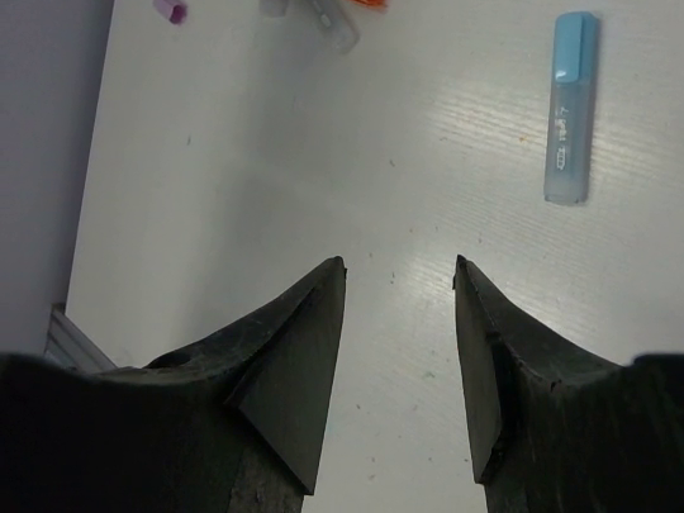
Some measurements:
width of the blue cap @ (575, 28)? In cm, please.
2.5 cm
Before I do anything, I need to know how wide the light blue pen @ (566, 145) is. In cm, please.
2.4 cm
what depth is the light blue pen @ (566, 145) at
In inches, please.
12.0 in
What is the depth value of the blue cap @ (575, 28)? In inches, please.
11.8 in
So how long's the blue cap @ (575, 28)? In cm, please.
4.2 cm
